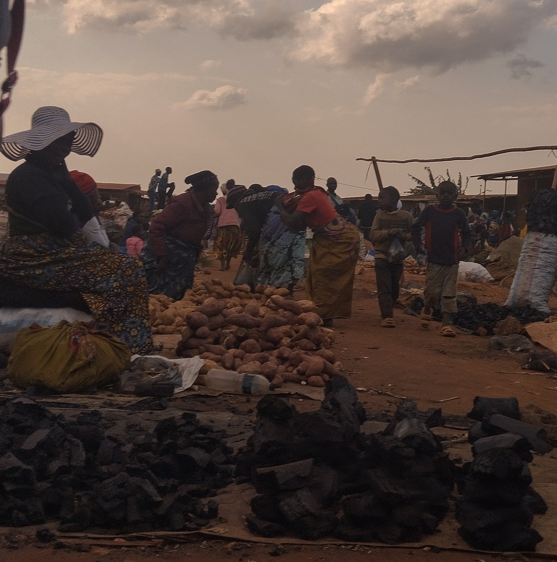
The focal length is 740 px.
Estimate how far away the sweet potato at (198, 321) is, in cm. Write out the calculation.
Endpoints: (185, 320), (208, 320)
Physical size ≈ 19.7 cm
Size in pixels = 208 - 185 = 23 px
Distance = focal length × physical size / size in pixels = 740 × 19.7 / 23 = 633.8 cm
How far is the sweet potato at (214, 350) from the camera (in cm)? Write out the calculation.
Endpoints: (203, 347), (226, 350)
Physical size ≈ 18.8 cm
Size in pixels = √((226 - 203)² + (350 - 347)²) = 23 px
Distance = focal length × physical size / size in pixels = 740 × 18.8 / 23 = 604.9 cm
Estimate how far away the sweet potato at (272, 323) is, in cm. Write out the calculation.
Endpoints: (258, 328), (287, 320)
Physical size ≈ 25.4 cm
Size in pixels = √((287 - 258)² + (328 - 320)²) = 30 px
Distance = focal length × physical size / size in pixels = 740 × 25.4 / 30 = 626.5 cm
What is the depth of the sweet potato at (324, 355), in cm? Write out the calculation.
Endpoints: (316, 351), (335, 361)
Physical size ≈ 18.0 cm
Size in pixels = √((335 - 316)² + (361 - 351)²) = 21 px
Distance = focal length × physical size / size in pixels = 740 × 18.0 / 21 = 634.3 cm
